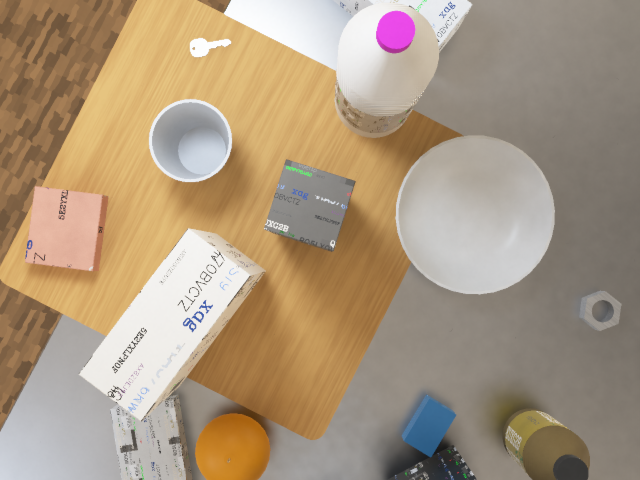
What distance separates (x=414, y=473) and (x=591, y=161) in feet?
1.317

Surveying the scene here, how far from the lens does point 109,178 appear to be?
3.288 ft

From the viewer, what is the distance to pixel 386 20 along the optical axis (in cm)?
69.2

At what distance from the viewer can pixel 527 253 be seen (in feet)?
3.203

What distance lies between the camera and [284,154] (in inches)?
39.44

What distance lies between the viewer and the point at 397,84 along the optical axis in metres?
0.748

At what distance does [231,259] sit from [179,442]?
0.885 ft

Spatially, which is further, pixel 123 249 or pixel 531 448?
pixel 123 249

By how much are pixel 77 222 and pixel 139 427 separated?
23.5 cm

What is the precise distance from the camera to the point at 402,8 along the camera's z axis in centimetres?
75.5

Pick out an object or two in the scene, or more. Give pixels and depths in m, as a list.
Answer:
- bottle [383,67]: 0.730 m

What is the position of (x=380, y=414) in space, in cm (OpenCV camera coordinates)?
(6.8, 19.7, 99.8)

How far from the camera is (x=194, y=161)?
0.998m

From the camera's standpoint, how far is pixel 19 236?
100.1cm

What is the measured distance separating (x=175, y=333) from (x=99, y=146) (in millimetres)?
312

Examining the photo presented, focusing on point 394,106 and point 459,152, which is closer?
point 394,106

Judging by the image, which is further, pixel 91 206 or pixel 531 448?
pixel 91 206

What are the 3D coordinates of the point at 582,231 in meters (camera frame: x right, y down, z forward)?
(0.297, -0.010, 1.000)
